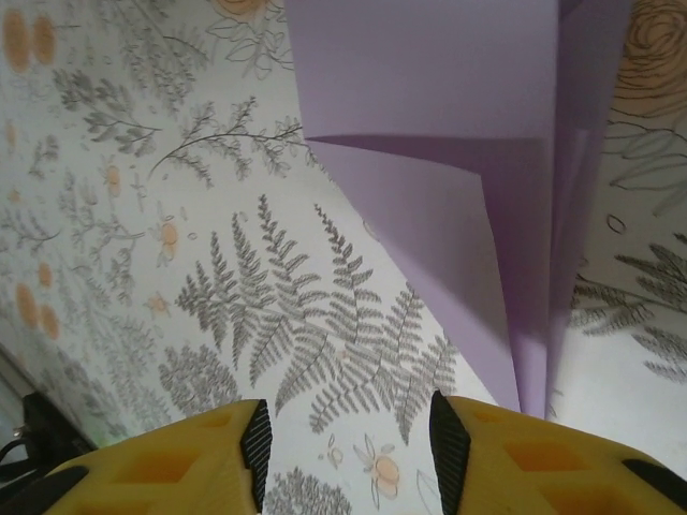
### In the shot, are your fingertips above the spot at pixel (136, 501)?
Yes.

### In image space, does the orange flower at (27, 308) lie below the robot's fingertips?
No.

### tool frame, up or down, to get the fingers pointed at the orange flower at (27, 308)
To aim directly at the orange flower at (27, 308), the end effector must shift, in its own frame, down.

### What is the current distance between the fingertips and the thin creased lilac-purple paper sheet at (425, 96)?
The thin creased lilac-purple paper sheet is 96 mm away.

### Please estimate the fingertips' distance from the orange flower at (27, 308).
roughly 371 mm

